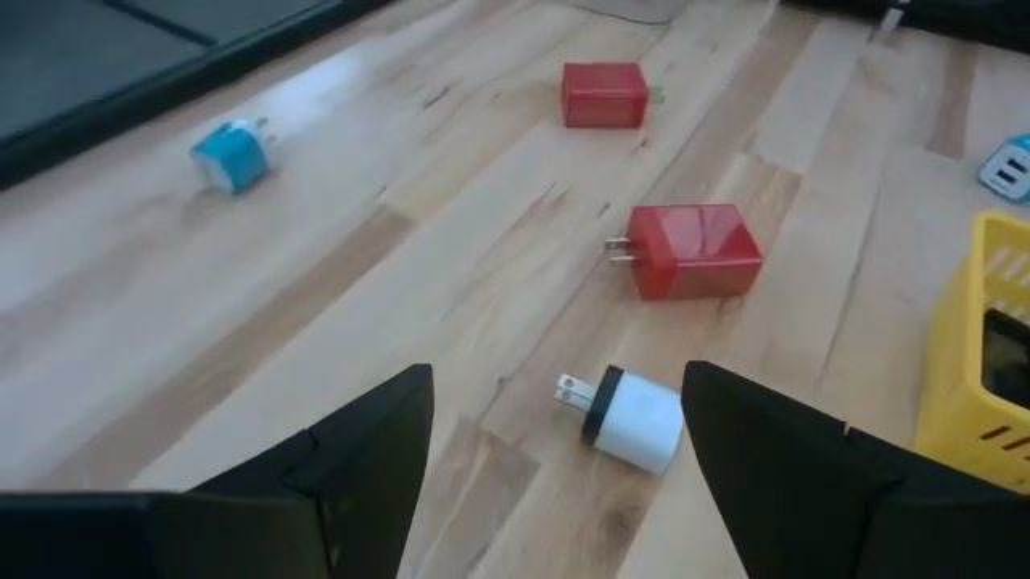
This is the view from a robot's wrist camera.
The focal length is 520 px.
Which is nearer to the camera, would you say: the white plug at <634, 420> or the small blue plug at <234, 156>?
It's the white plug.
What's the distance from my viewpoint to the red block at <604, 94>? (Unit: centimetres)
Maybe 35.4 centimetres.
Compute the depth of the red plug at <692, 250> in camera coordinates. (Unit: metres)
Looks like 0.258 metres.
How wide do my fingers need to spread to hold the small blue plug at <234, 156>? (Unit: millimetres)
About 43 millimetres.
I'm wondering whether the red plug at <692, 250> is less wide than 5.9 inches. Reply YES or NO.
YES
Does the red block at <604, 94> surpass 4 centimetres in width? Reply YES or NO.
YES
